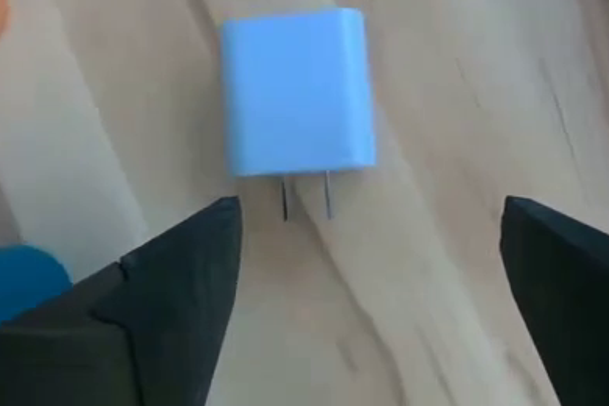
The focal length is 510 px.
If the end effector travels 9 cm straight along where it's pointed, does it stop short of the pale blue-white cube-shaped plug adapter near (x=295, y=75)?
No.
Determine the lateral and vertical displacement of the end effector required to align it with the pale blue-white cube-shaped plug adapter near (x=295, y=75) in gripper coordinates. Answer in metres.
left 0.021, up 0.023
